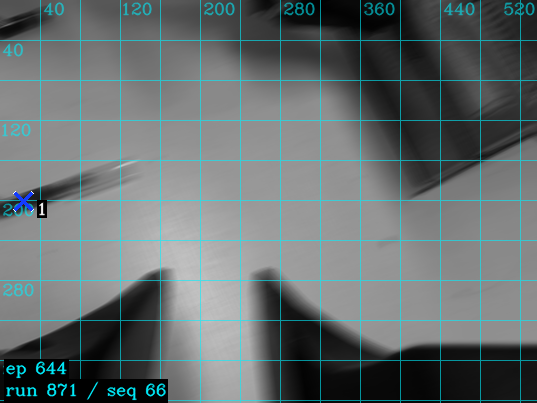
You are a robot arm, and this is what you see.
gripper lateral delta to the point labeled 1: left 12 centimeters
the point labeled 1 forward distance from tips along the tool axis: 8 centimeters
